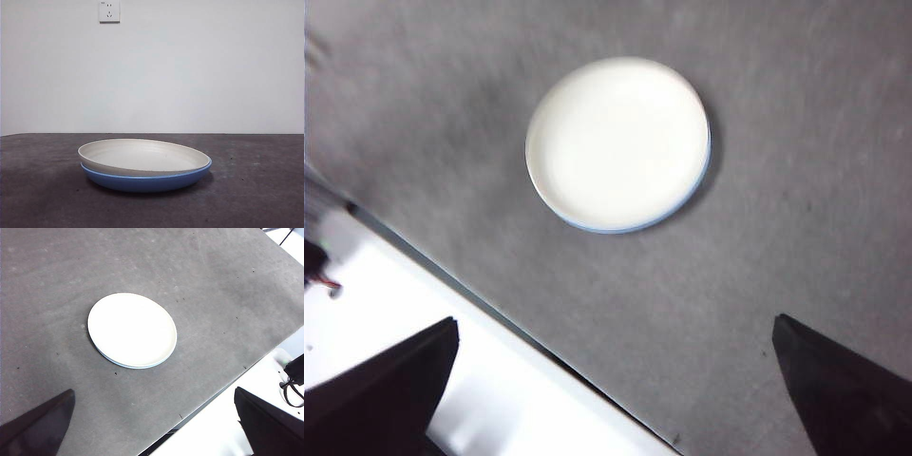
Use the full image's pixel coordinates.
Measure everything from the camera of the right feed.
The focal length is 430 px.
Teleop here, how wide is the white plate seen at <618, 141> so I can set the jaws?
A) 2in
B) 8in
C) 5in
B)

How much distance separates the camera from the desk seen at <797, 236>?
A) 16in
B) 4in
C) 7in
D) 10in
A)

